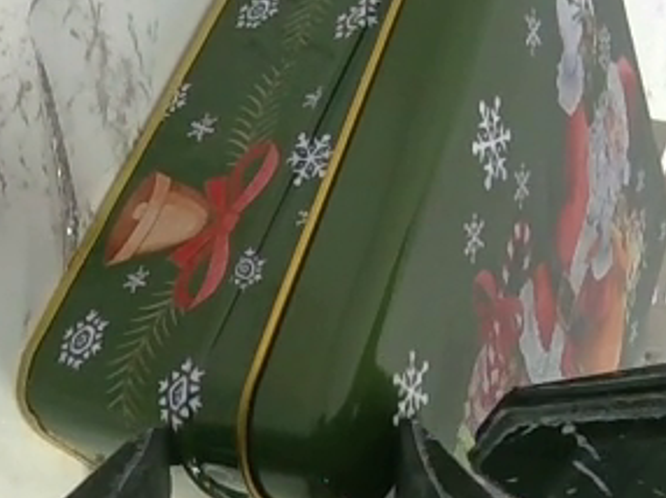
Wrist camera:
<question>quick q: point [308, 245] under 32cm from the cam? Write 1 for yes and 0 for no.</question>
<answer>1</answer>
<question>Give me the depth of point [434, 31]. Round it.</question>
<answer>roughly 17cm</answer>
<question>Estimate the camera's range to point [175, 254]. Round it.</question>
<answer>roughly 16cm</answer>
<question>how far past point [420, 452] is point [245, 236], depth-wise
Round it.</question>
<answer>roughly 3cm</answer>
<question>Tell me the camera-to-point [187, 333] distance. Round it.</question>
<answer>roughly 15cm</answer>
